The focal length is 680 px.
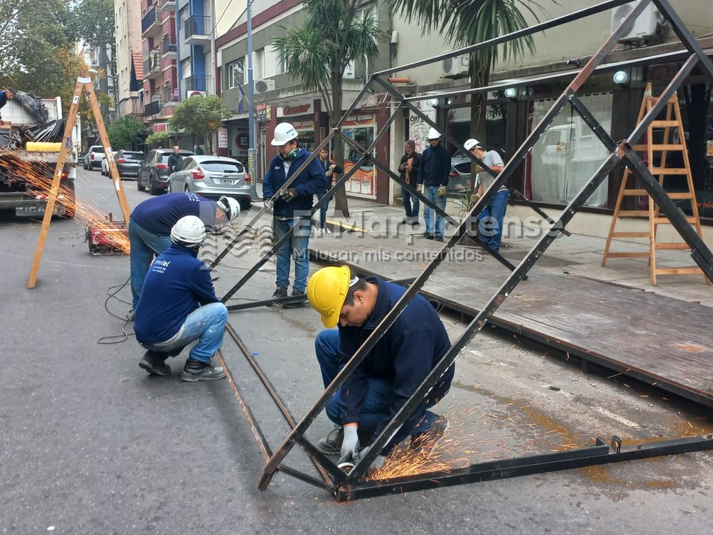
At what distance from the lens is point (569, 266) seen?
30.3ft

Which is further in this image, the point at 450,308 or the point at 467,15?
the point at 467,15

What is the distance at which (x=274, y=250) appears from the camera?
708 centimetres

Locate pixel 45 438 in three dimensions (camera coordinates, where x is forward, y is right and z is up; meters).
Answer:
(4.03, -1.79, -0.98)

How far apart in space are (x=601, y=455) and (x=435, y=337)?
1152mm

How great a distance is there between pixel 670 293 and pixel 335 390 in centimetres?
565

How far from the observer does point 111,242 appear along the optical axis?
33.7 feet

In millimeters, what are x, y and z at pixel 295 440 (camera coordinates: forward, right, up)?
(3304, -290, -827)

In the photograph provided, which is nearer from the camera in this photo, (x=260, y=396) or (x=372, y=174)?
(x=260, y=396)

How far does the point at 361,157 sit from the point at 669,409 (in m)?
4.12

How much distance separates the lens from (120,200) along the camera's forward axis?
8.35m

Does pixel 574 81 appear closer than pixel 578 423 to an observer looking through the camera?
Yes

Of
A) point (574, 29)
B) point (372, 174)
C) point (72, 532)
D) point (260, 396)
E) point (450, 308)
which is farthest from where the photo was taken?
point (372, 174)

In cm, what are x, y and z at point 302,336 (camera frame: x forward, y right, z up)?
(626, -49, -63)

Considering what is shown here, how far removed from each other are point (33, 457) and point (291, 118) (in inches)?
840

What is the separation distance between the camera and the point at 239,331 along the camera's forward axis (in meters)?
6.35

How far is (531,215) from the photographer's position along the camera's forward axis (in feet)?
45.2

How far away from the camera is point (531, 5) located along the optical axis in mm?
12340

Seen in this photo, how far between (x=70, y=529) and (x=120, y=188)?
5.97m

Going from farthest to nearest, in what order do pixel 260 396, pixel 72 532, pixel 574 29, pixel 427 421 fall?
pixel 574 29 → pixel 260 396 → pixel 427 421 → pixel 72 532

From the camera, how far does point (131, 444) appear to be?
396cm

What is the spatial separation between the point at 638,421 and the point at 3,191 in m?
12.8

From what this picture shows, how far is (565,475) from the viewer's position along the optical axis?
360cm
